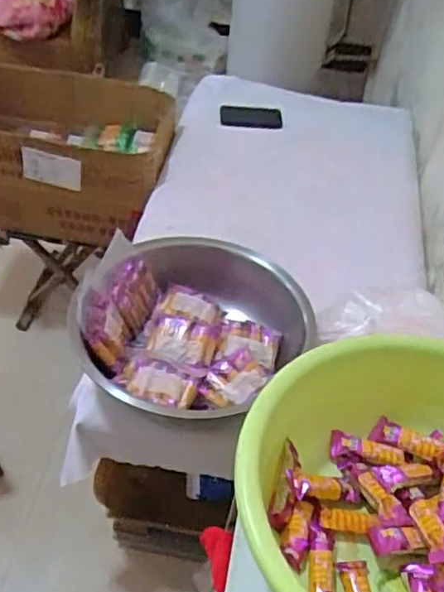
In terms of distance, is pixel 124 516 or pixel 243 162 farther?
pixel 243 162

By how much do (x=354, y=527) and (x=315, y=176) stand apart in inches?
43.76

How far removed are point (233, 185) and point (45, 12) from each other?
1185 millimetres

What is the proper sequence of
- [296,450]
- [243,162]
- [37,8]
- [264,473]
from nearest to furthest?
[264,473] < [296,450] < [243,162] < [37,8]

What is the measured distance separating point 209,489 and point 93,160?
74.3 centimetres

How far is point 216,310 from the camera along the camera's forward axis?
1.073 m

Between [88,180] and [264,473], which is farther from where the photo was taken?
[88,180]

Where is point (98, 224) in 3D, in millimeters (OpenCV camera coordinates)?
(-286, -155, 1451)

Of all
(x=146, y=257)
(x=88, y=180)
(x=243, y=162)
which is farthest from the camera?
(x=243, y=162)

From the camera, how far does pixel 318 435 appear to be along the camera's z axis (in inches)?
24.45

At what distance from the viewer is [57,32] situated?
231.5 cm

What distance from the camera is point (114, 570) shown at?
123.8 centimetres

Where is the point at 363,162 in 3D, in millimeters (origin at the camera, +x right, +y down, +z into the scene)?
(345, -311, 1577)

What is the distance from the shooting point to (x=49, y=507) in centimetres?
129.6

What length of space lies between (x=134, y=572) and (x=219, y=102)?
44.60 inches

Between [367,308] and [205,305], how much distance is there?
28.0 centimetres

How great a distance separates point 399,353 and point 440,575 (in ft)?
0.697

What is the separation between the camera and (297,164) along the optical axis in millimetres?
1541

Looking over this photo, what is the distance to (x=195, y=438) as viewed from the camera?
93.8cm

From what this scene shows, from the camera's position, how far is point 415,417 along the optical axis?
2.064ft

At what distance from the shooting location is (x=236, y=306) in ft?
3.537

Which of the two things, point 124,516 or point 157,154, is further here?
point 157,154

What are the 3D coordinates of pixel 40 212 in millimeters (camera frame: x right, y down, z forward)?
(-428, -187, 1476)
